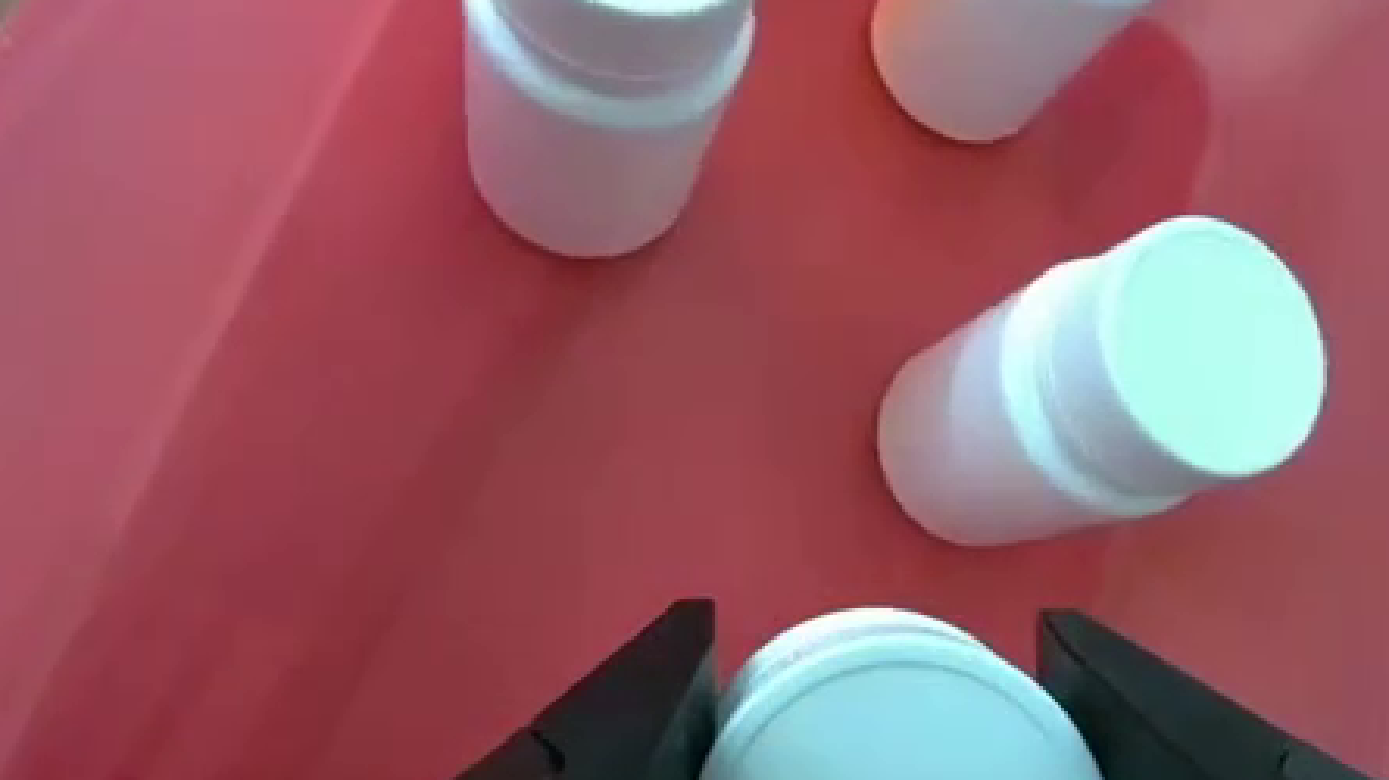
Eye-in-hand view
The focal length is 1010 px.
Query: To grab the small cylindrical pill bottle at (1122, 394), should the gripper move toward the right or left side of the image?
Result: right
Query: If this photo were flipped vertically, which side would the small cylindrical pill bottle at (1122, 394) be on, left or right?
Result: right
Query: For the longest reach from an image edge to the round white cap at (1184, 363), should the arm enter from the right or left edge?
Result: left
